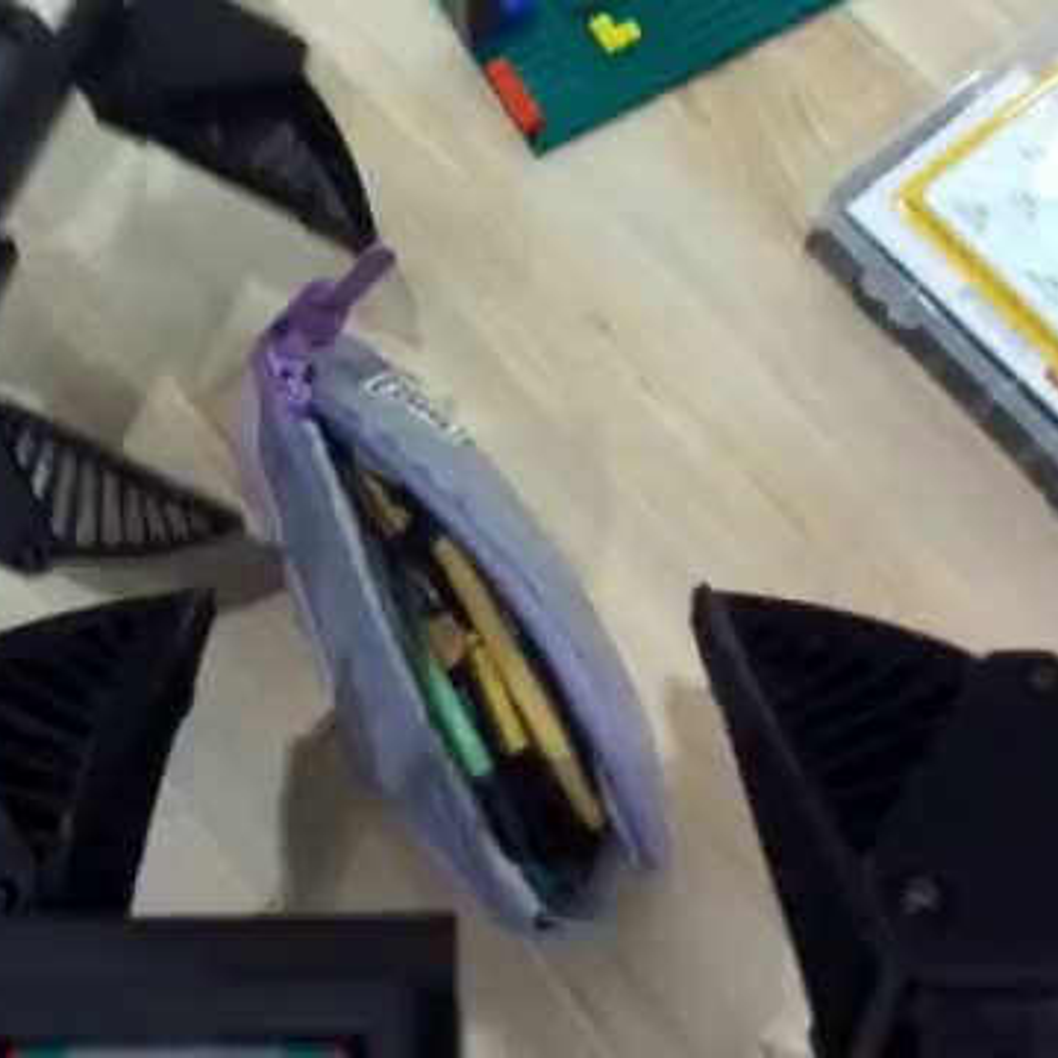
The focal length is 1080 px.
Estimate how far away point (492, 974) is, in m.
0.375
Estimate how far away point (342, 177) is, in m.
0.339
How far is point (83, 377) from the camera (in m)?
0.432
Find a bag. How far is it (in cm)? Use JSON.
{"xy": [483, 695], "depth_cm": 36.3}
